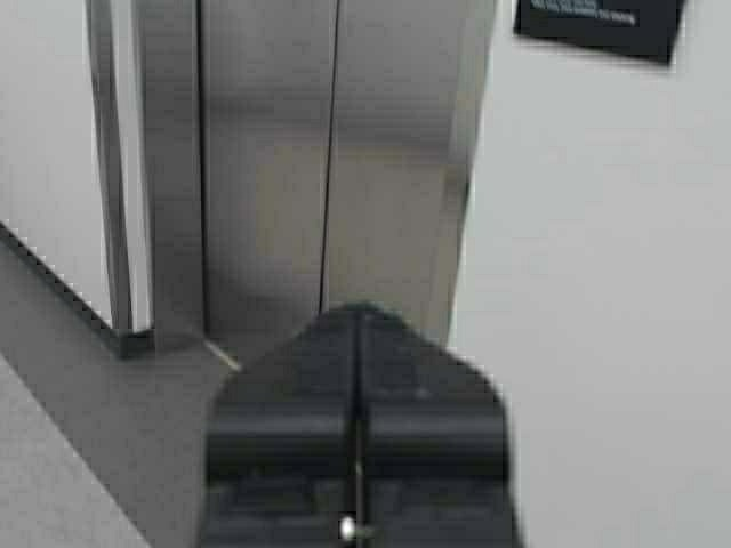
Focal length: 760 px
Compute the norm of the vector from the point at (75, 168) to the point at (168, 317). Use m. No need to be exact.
I'd say 0.5 m.
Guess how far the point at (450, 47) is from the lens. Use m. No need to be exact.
1.2 m, roughly.
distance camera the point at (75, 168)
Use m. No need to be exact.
The camera is 2.0 m from the point at (75, 168).
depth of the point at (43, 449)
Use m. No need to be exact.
The point at (43, 449) sits about 1.7 m away.
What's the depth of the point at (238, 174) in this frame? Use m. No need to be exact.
I'd say 1.8 m.
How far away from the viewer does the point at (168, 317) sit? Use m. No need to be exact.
2.1 m from the camera.
